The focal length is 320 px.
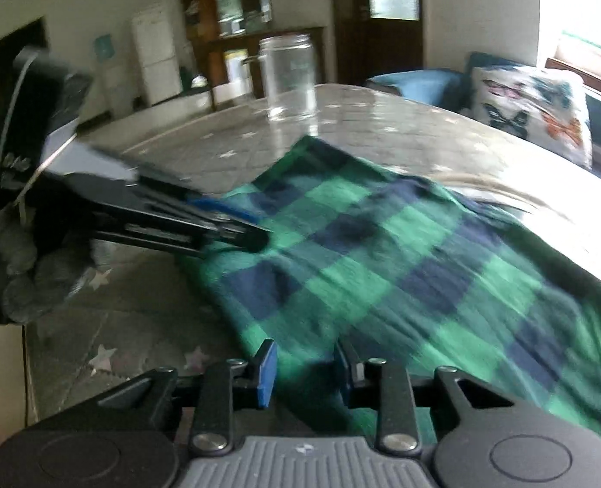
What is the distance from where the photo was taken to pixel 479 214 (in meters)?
0.252

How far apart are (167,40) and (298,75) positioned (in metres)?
4.415

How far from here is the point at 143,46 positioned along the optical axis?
3352mm

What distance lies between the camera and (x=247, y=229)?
218 millimetres

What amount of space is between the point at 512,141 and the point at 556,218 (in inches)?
8.38

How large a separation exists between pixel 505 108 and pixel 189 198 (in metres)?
1.492

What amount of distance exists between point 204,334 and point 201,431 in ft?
0.490

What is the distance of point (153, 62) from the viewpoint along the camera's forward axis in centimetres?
356.9

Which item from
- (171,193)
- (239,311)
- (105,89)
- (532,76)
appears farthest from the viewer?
(105,89)

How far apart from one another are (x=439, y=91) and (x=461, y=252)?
157.1 centimetres

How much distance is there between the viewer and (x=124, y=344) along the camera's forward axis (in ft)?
0.638

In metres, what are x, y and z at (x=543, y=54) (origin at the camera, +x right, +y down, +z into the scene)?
(1.364, -1.128, 1.202)

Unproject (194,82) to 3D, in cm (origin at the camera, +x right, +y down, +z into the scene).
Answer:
(-154.0, -238.6, 413.0)

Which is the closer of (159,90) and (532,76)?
(532,76)

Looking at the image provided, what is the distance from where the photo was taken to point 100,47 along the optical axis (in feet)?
10.640

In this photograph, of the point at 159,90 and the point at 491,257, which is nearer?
the point at 491,257

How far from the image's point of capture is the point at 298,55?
0.443 meters

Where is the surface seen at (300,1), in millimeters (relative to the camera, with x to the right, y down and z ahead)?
(-13, -2181, 2291)

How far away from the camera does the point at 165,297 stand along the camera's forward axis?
0.226 metres

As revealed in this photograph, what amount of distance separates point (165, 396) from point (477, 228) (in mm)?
251

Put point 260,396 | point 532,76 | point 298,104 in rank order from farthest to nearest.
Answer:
1. point 532,76
2. point 298,104
3. point 260,396

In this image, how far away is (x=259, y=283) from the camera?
0.695 feet

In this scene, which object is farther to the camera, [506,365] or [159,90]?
[159,90]
